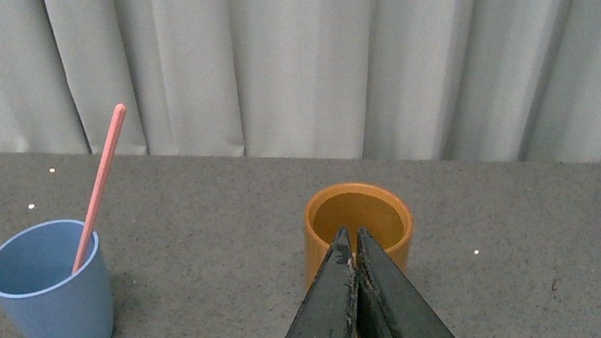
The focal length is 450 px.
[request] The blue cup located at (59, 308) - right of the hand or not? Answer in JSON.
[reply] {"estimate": false}
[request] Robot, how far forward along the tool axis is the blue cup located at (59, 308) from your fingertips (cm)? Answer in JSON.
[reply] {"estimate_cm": 13.8}
